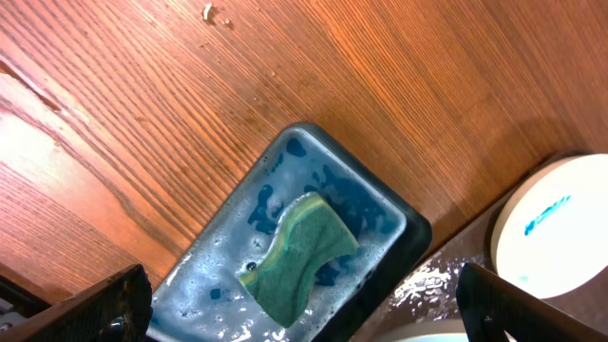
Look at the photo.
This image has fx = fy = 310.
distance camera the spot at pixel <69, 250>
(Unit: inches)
10.8 inches.
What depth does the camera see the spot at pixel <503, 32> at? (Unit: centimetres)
31.0 centimetres.
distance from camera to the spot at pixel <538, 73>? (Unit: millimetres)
328 millimetres.
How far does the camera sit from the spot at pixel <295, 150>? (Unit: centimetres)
29.0 centimetres.
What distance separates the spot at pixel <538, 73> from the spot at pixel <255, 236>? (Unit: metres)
0.345 metres.
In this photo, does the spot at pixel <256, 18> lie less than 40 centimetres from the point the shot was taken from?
Yes.
